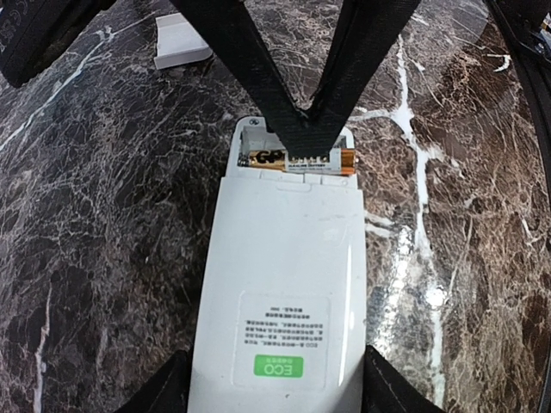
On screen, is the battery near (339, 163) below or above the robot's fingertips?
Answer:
The battery near (339, 163) appears above the robot's fingertips in the image.
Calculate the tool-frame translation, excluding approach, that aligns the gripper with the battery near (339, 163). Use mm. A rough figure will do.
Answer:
You'd go 25 millimeters to the right and 57 millimeters up.
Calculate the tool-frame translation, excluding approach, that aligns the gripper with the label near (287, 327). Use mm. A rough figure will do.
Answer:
You'd go 4 millimeters to the right and 18 millimeters up.
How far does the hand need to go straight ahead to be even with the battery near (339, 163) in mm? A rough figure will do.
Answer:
About 47 millimeters along the axis.
